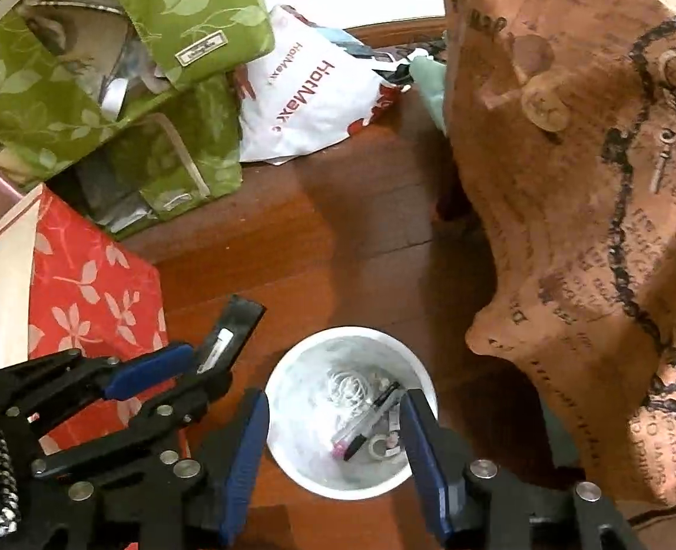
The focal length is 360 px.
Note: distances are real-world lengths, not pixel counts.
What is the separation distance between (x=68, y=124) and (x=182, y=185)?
0.976ft

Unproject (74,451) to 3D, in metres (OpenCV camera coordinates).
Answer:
(-0.094, 0.060, 0.092)

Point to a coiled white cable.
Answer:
(348, 387)

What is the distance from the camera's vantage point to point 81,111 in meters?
0.34

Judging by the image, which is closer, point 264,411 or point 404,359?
point 264,411

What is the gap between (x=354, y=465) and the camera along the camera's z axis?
1.514ft

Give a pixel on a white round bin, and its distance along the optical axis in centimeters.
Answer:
[341, 487], 33.8 centimeters

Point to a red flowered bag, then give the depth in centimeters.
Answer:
(94, 285), 43.0 centimeters

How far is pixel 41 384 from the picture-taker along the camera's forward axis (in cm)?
12.8

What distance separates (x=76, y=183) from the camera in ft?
1.86

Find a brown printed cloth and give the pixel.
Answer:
[636, 184]

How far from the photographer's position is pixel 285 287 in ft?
2.02

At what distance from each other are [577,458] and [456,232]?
42.1 cm

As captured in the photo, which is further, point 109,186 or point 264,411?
point 109,186

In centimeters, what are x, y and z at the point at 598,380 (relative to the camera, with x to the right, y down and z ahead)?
(16.9, 6.3, 18.2)

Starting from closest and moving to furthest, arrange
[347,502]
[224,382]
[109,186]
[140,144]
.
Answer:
1. [224,382]
2. [347,502]
3. [140,144]
4. [109,186]

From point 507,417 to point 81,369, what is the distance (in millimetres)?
546

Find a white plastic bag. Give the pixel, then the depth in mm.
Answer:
(312, 92), 608 mm

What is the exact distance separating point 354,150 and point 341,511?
660mm

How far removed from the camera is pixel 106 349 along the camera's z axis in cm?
41.5

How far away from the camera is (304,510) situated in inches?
18.63

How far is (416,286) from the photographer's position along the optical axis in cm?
58.7
